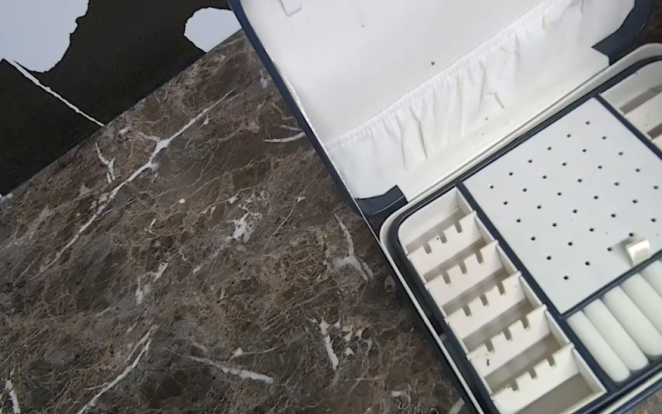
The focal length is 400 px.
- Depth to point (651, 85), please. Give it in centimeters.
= 25.2
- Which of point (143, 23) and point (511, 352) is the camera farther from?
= point (143, 23)
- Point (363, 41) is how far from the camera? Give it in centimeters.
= 23.0
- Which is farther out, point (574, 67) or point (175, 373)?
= point (175, 373)
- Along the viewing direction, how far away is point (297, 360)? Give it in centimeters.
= 32.4
